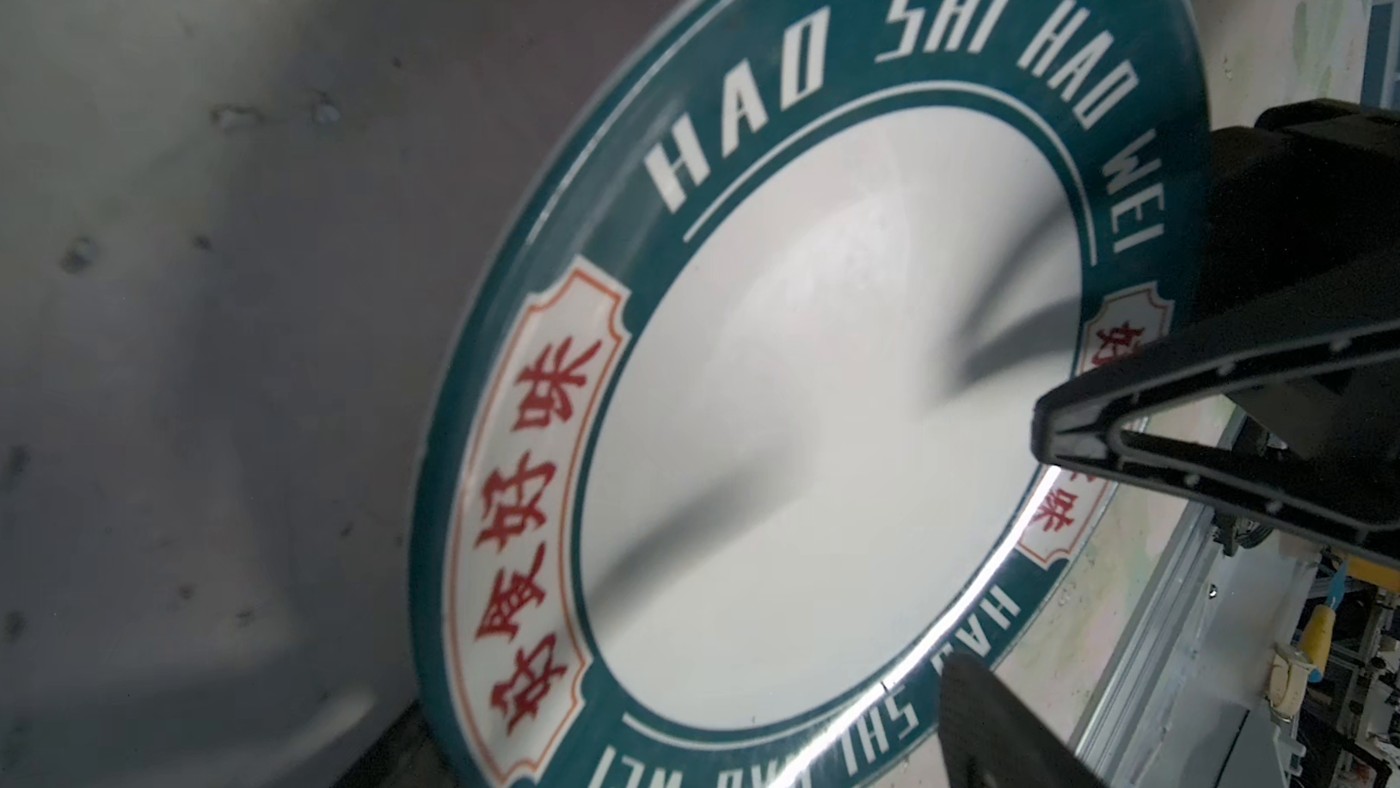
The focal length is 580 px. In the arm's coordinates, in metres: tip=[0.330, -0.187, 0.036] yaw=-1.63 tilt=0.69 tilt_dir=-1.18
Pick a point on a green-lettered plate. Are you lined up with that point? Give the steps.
Green-lettered plate: at (800, 454)
Going straight down, the gripper lands at: (672, 620)
Gap right in the picture ≈ 0.028 m
Gap up in the picture ≈ 0.024 m
Picture right, in the arm's axes = (cos(yaw), sin(yaw)) = (cos(-1.63), sin(-1.63)) = (-0.059, -0.998)
Picture up, in the arm's axes = (-sin(yaw), cos(yaw)) = (0.998, -0.059)
Move = gap right × picture right + gap up × picture up = 0.028 × (-0.059, -0.998) + 0.024 × (0.998, -0.059) = (0.022, -0.029) m
Target = tip + move = (0.330, -0.187) + (0.022, -0.029) = (0.352, -0.216) m
Length of the move = √(0.022² + (-0.029)²) = 0.036 m
Lined up (within 0.02 m)? 0.036 ≥ 0.02, so no
